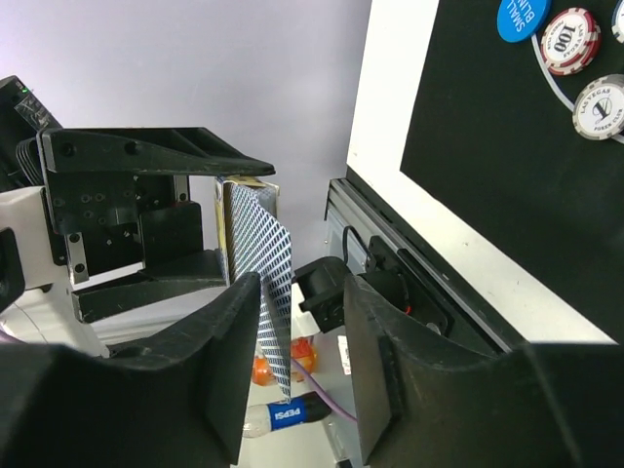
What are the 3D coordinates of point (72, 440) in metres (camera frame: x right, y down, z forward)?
(-0.022, 0.019, 0.036)

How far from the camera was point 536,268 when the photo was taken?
336 millimetres

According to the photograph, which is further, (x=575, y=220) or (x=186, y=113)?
(x=186, y=113)

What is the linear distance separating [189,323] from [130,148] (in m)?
0.168

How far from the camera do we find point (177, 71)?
56.7 cm

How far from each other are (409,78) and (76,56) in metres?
0.449

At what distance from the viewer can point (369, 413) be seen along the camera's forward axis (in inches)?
3.51

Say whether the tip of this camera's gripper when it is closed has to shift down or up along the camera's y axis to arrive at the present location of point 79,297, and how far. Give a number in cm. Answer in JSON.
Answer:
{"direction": "down", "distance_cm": 2.0}

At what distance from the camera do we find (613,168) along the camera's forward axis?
0.269 meters

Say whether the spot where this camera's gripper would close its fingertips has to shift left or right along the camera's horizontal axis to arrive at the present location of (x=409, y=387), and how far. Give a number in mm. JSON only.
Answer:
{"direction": "right", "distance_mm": 18}

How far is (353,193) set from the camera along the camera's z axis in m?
0.682

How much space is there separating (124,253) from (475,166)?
1.107 feet

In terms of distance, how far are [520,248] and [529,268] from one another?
0.067ft

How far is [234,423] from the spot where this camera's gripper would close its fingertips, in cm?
6.2

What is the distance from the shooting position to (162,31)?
53.4cm

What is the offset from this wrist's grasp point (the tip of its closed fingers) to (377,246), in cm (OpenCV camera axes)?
(10.7, 0.2, 44.0)

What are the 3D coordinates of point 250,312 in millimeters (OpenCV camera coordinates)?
(-19, 25, 119)

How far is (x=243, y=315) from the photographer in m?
0.107

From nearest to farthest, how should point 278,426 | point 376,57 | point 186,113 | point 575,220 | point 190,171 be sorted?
point 190,171, point 575,220, point 376,57, point 186,113, point 278,426

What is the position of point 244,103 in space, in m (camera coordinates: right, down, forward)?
(-0.107, -0.209, 0.622)

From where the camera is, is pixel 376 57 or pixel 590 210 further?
pixel 376 57

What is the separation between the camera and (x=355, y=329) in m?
0.111

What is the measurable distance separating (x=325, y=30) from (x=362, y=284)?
576mm

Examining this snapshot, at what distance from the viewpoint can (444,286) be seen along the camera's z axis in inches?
18.15

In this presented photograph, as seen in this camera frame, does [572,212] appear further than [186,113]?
No

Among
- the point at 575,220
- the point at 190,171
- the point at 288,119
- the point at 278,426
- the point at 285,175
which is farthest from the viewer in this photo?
the point at 278,426

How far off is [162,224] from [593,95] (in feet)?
1.032
